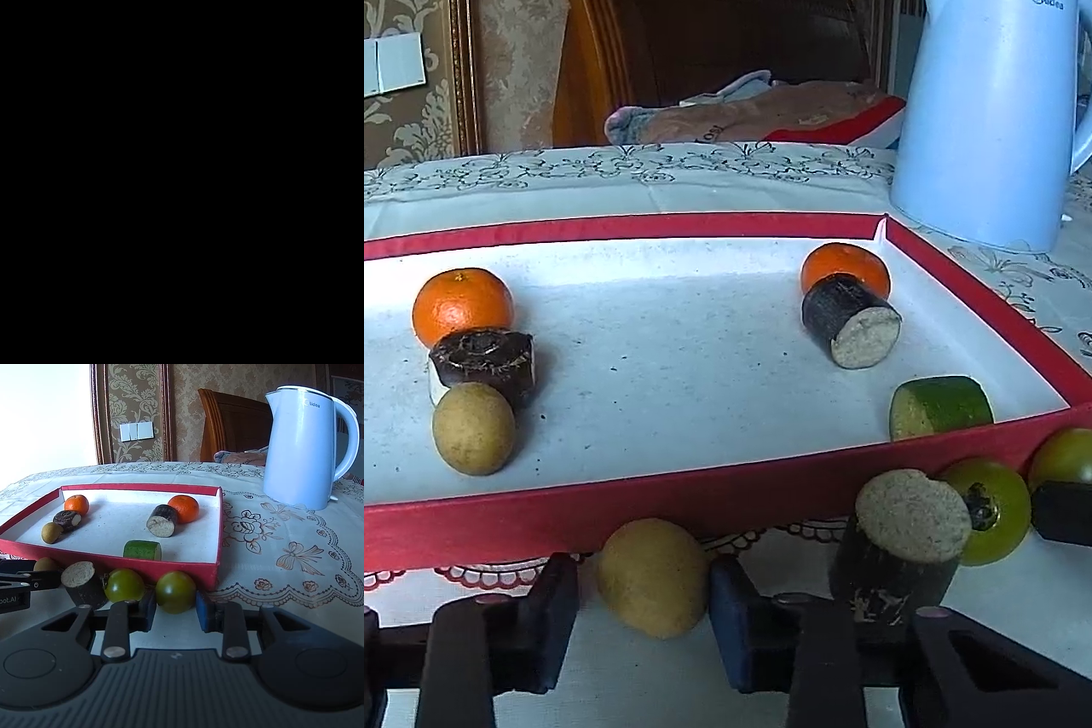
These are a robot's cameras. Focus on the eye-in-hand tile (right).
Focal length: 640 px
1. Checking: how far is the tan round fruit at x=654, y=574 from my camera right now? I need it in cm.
Approximately 14.8 cm
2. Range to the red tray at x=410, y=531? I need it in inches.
Approximately 6.1 in
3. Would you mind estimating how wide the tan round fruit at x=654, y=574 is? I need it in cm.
Approximately 3.0 cm
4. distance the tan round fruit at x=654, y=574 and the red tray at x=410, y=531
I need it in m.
Approximately 0.063 m
